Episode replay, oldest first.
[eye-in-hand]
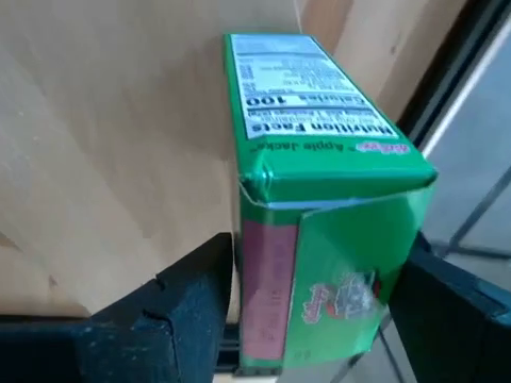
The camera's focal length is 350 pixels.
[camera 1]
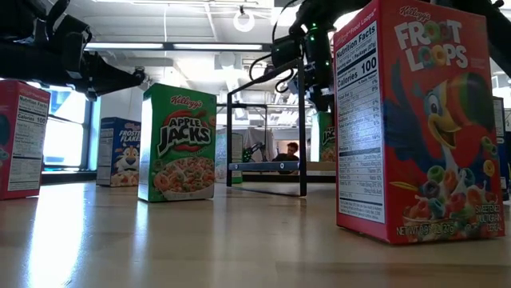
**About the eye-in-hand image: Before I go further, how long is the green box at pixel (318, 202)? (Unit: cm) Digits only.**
10.1

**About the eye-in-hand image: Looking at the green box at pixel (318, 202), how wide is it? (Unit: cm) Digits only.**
3.8

